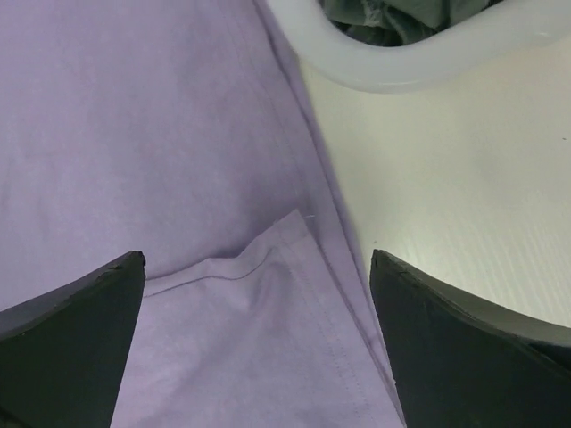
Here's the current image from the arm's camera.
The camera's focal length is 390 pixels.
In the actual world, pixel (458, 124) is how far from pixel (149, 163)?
around 182 mm
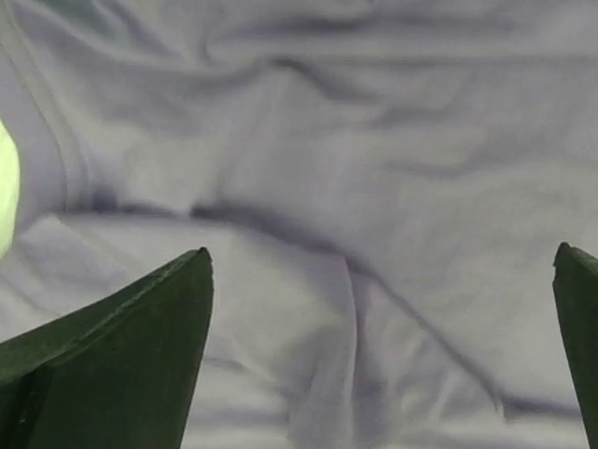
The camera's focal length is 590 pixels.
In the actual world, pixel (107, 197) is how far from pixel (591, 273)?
around 192 mm
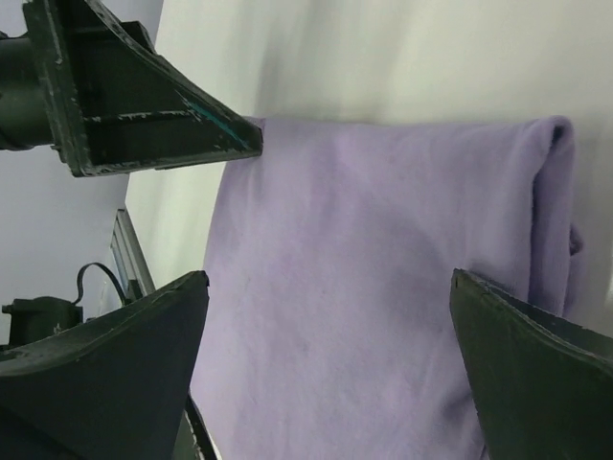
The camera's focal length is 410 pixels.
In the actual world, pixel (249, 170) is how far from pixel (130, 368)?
around 217 mm
